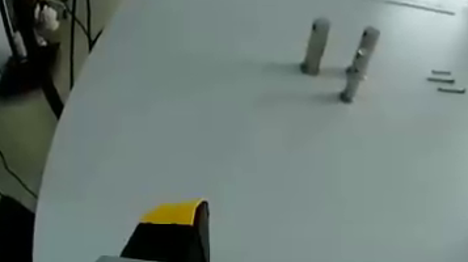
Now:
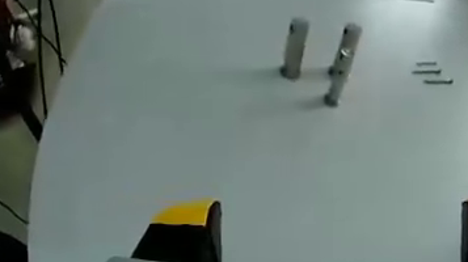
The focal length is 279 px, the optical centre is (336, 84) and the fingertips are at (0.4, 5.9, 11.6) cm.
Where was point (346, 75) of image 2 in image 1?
[362, 75]
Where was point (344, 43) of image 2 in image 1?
[362, 45]
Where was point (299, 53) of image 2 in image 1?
[320, 51]
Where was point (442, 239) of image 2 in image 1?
[446, 239]
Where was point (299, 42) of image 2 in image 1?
[320, 41]
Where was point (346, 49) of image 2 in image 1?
[363, 49]
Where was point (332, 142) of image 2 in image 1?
[343, 137]
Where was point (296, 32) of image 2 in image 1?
[318, 31]
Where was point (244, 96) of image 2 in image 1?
[263, 87]
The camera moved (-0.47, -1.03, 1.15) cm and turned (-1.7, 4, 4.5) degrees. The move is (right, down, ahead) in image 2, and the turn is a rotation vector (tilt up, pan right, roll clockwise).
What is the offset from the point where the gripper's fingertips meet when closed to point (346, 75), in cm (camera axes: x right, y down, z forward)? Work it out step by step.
Same point in image 1: (362, 75)
Lens distortion: small
Corrected for the turn = (362, 75) rotated by (1.7, -4, -4.5) degrees = (341, 66)
Parallax in y = 66 − 75 = -9 px, too small to triangulate
Estimated depth ≈ 29.9 cm
Right of the camera = (x − centre x) × depth / focal length = (346 − 336) × 29.9 / 279 = 1.1 cm
Down from the camera = (y − centre y) × depth / focal length = (75 − 84) × 29.9 / 279 = -1.0 cm
Offset = (right, down, depth) − fingertips = (1.1, -1.0, 29.9) − (0.4, 5.9, 11.6) = (0.7, -6.9, 18.3) cm
Between the fingers? no
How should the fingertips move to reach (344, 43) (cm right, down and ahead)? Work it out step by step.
Same point in image 1: (362, 45)
Lens distortion: small
Corrected for the turn = (362, 45) rotated by (1.7, -4, -4.5) degrees = (339, 36)
Parallax in y = 36 − 43 = -7 px, too small to triangulate
Estimated depth ≈ 29.7 cm
Right of the camera = (x − centre x) × depth / focal length = (344 − 336) × 29.7 / 279 = 0.9 cm
Down from the camera = (y − centre y) × depth / focal length = (43 − 84) × 29.7 / 279 = -4.4 cm
Offset = (right, down, depth) − fingertips = (0.9, -4.4, 29.7) − (0.4, 5.9, 11.6) = (0.5, -10.3, 18.1) cm
Between the fingers? no
